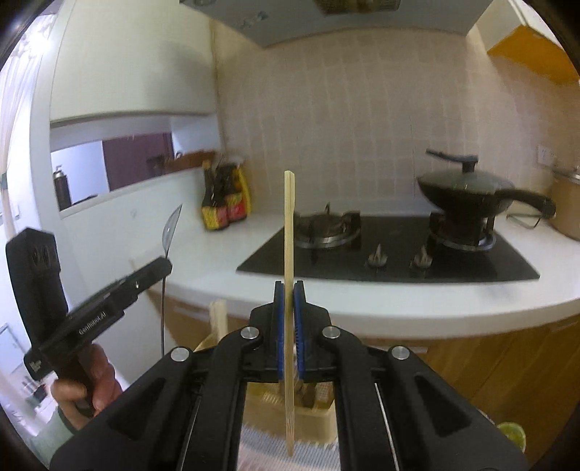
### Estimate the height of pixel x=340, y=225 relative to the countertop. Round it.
3 centimetres

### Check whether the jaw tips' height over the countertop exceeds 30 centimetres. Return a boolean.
False

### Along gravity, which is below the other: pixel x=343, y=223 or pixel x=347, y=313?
Pixel x=347, y=313

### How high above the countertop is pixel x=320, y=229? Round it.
3 centimetres

